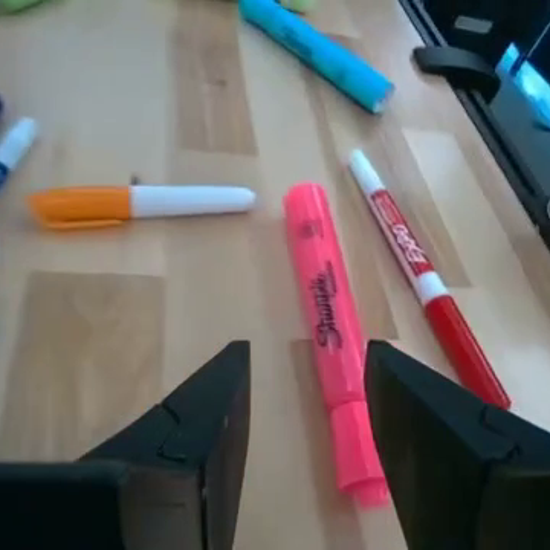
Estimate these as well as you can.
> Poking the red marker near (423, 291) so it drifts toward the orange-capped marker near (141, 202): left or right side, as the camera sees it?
right
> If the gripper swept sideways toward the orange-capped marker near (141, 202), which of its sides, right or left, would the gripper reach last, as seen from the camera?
left
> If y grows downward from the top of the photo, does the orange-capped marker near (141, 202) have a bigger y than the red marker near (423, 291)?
no
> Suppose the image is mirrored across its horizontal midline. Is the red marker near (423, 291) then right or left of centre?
right
